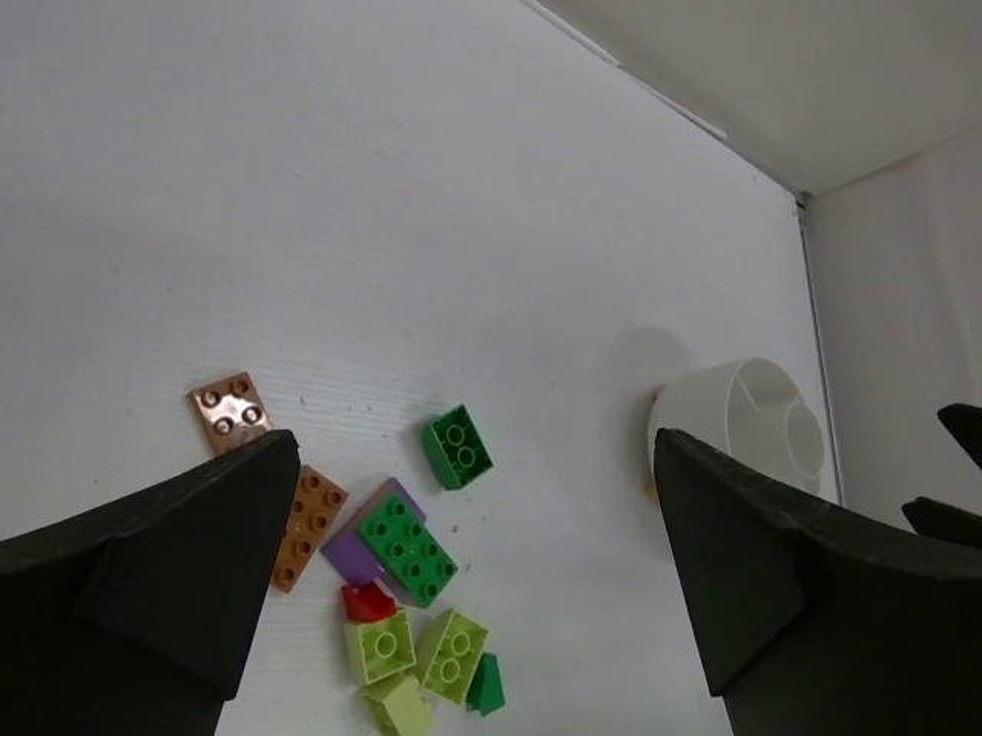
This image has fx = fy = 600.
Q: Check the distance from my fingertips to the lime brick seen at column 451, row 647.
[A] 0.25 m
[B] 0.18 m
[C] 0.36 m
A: A
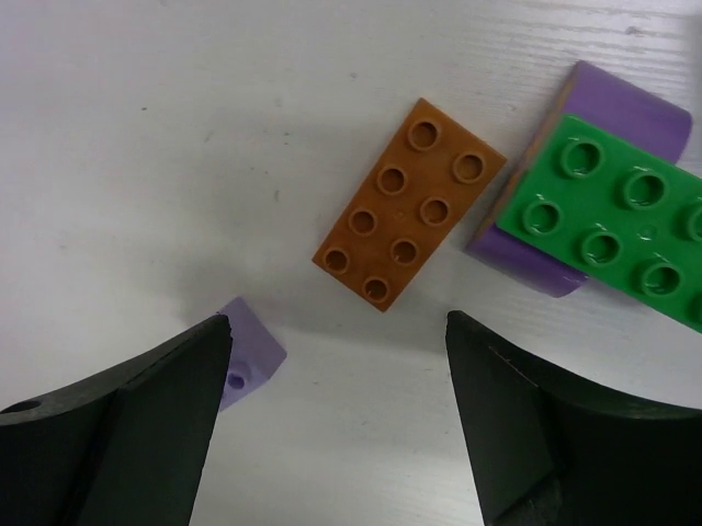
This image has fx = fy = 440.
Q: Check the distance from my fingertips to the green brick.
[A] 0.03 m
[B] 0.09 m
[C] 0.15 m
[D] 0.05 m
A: B
